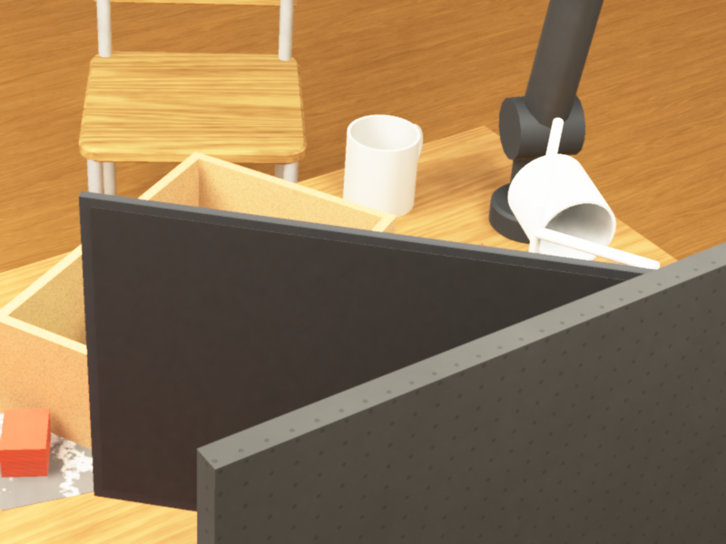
Operator: Checking: how far is the point at (x=17, y=426) from the block at pixel (x=25, y=442)? Measure in m.
Robot: 0.03 m.
Operator: How far from the camera would you say the mug at pixel (x=381, y=168) is? Measure in m.
Robot: 1.90 m.
Operator: depth of the block at pixel (x=25, y=442)
Measure in m.
Robot: 1.51 m.
Operator: What's the depth of the point at (x=442, y=429) in this frame? Measure in m.
Robot: 0.96 m.
Operator: Tell which is farther away: the point at (x=17, y=426) or the point at (x=261, y=223).
Robot: The point at (x=17, y=426).
